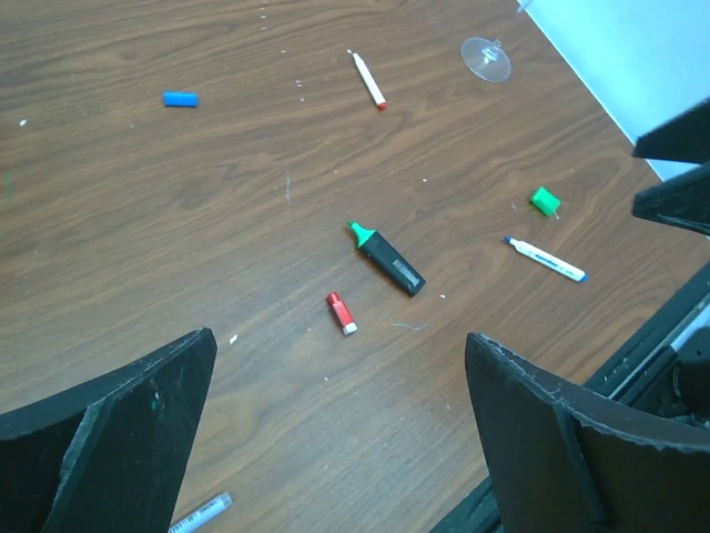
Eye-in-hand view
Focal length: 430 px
depth at point 21,255 = 347 millimeters
line length point 578,86 to point 569,358 = 439 millimeters
estimated depth of point 578,86 = 664 millimeters
point 437,58 distance from lens = 586 millimeters
